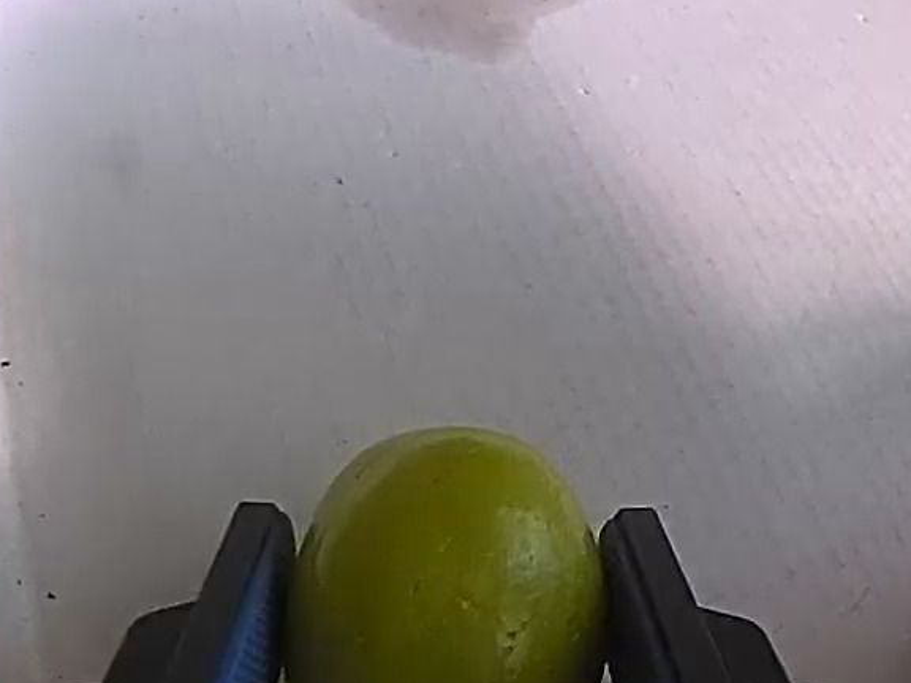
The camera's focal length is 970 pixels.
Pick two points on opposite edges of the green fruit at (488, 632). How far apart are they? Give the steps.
True size ≈ 3.5 cm
Opposite edges: (288, 632), (603, 632)
Size in pixels = 603 − 288 = 315 px
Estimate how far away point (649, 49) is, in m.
0.193
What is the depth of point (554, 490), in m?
0.107
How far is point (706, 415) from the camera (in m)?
0.150
